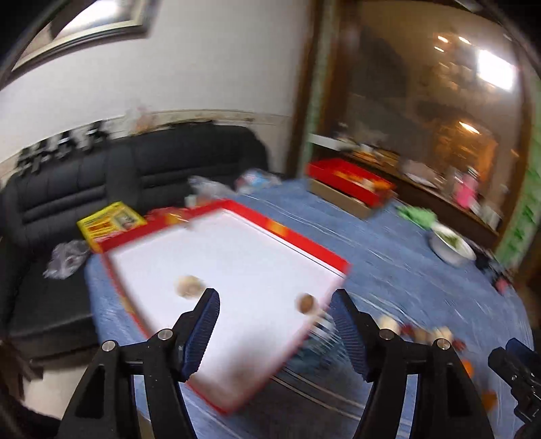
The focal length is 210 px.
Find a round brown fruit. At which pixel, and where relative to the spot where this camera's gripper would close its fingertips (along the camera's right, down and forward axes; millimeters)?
(306, 303), offset (39, 37, 94)

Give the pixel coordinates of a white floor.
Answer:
[34,386]

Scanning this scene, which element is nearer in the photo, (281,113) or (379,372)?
(379,372)

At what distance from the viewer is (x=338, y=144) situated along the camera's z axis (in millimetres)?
1041

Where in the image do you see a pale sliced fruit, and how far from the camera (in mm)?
(189,286), 204 mm

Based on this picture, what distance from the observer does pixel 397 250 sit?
0.395m

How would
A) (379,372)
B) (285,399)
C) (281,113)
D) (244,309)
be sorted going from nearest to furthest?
(379,372) → (285,399) → (244,309) → (281,113)

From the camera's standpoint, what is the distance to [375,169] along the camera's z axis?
90.5 centimetres

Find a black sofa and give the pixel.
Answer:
(101,176)

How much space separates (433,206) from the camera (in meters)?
0.713

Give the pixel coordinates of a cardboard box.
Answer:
(352, 179)

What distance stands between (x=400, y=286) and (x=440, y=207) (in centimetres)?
69.4

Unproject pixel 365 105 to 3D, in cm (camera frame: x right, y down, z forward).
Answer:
(60.0, -86.7, 104.1)

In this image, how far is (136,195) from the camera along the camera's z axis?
887 millimetres

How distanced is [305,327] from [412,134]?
3.916ft

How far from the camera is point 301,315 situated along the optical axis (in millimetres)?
227

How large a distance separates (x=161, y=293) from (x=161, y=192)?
93.9 centimetres

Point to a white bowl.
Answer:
(451, 245)

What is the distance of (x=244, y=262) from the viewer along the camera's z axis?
0.289 m

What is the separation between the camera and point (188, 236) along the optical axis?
0.310m

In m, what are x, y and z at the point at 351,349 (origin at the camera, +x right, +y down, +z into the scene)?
(0.034, 0.047, 0.076)

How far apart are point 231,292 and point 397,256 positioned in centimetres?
33.8

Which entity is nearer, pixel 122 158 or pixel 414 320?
pixel 414 320
